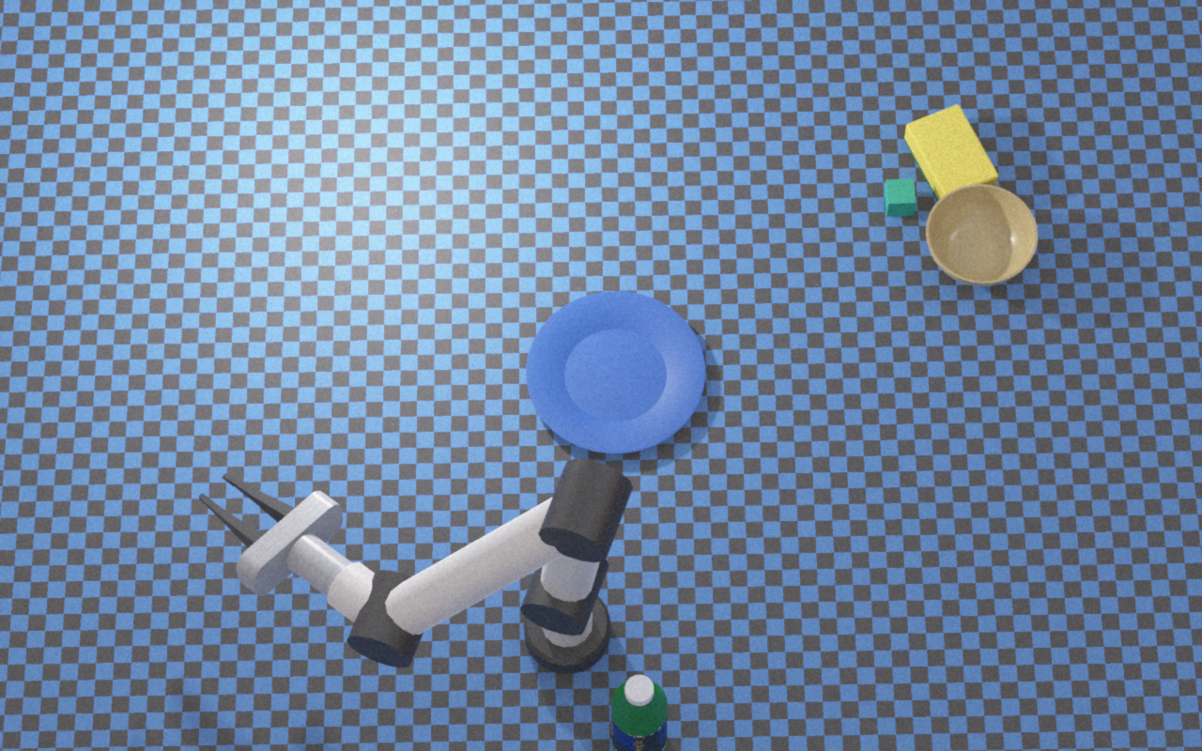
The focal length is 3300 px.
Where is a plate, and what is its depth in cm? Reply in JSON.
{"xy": [615, 372], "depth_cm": 380.9}
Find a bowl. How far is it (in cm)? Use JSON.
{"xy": [981, 235], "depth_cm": 387.9}
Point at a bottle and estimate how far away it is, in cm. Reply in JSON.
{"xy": [639, 715], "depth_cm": 349.0}
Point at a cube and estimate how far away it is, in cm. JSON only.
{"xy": [900, 197], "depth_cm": 386.9}
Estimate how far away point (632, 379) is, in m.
3.805
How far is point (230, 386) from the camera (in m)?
3.812
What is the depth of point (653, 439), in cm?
376.2
